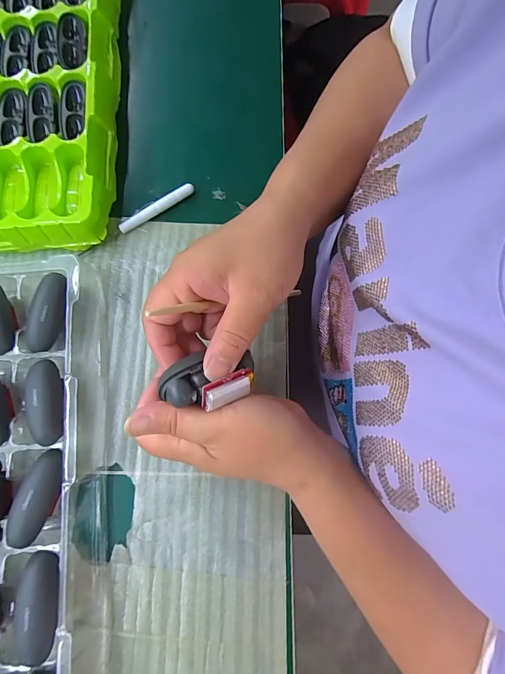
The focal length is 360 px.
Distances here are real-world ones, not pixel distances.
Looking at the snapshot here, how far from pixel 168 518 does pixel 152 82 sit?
614 millimetres

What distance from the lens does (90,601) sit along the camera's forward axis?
287 mm

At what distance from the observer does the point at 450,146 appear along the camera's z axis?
0.190 meters

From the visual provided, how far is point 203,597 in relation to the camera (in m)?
0.295

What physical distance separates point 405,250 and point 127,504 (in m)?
0.283

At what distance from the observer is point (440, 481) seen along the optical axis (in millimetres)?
193

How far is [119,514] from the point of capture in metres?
0.300

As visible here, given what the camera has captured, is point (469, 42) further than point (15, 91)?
No

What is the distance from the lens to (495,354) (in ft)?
0.578

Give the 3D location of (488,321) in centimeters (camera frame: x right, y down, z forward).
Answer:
(11.4, -0.8, 18.2)

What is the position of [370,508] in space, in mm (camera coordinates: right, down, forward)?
(72, 104, 235)

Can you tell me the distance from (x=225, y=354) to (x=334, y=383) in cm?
13.0

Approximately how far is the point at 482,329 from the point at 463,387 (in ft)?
0.098

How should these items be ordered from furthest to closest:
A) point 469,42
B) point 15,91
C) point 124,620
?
point 15,91 > point 124,620 > point 469,42

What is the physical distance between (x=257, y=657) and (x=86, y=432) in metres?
0.218

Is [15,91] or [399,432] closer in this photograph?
[399,432]

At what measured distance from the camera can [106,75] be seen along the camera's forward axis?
1.100 feet

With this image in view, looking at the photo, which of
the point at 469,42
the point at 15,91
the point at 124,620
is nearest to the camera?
the point at 469,42

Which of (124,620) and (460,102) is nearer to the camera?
(460,102)

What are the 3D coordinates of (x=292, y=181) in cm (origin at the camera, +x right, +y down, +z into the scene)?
(2.6, -10.3, 23.5)

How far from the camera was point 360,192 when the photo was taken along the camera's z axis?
245 mm

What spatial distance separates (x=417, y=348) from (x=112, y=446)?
24.7cm

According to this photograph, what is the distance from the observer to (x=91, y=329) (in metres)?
0.322
